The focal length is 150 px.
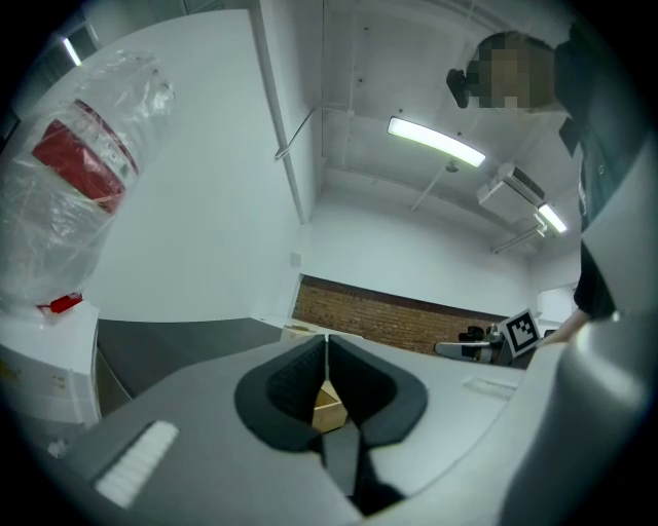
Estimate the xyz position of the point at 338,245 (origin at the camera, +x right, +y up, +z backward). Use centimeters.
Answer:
(21.9, 28.9, -229.9)

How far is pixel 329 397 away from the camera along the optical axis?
302 mm

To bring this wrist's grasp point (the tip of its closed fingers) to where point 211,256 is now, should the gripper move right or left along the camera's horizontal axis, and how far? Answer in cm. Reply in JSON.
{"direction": "left", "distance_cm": 59.1}

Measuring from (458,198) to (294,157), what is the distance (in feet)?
8.85

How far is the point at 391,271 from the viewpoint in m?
2.19

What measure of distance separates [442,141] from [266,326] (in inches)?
95.36

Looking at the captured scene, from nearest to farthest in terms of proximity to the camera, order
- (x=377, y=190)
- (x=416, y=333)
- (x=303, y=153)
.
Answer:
(x=303, y=153)
(x=416, y=333)
(x=377, y=190)

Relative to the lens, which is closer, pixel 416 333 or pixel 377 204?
pixel 416 333

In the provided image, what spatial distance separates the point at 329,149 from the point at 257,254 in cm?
188.1

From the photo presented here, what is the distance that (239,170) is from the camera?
723 mm

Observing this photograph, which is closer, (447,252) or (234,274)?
(234,274)

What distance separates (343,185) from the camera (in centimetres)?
249.5

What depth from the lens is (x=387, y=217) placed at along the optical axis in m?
2.43

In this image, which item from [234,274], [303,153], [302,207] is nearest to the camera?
[234,274]

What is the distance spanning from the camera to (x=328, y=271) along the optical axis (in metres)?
2.20

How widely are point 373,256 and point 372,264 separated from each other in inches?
5.10

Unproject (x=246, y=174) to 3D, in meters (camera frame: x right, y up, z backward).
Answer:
(-0.460, 0.536, -0.792)

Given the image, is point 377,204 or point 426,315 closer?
point 426,315

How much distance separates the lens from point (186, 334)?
0.47 m

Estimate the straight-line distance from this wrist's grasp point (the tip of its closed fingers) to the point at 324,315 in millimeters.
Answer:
2167

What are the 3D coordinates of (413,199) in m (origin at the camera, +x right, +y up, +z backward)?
(1.512, 1.091, -2.305)

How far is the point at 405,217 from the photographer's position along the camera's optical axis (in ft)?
7.98

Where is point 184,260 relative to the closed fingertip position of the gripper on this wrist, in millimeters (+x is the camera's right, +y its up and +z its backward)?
(-611, 71, -432)

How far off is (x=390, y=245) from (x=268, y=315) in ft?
6.46

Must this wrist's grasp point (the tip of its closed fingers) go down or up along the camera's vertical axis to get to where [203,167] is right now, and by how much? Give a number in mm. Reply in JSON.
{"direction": "up", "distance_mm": 465}

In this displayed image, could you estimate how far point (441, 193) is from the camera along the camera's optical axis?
2134 millimetres

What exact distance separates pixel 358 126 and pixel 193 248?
2248 mm
